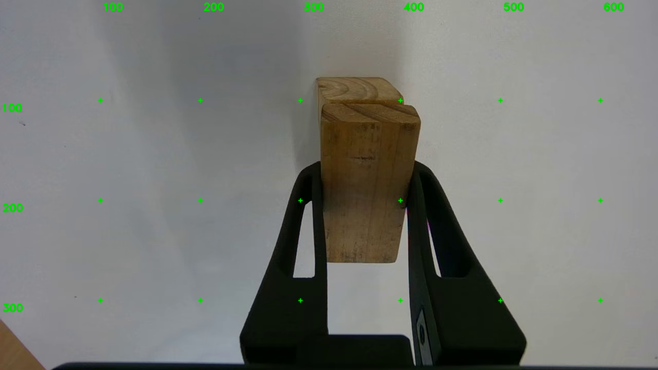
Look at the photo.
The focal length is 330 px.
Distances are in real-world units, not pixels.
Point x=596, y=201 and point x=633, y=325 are 0.189 metres apart.
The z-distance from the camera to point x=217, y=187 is 0.207 metres.
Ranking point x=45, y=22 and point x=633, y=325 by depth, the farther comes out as point x=633, y=325.
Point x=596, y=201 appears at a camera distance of 0.242 metres.
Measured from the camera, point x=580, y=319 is 0.317 metres away.
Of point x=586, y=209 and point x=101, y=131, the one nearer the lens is point x=101, y=131.
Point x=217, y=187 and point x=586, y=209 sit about 0.264 metres from each other.
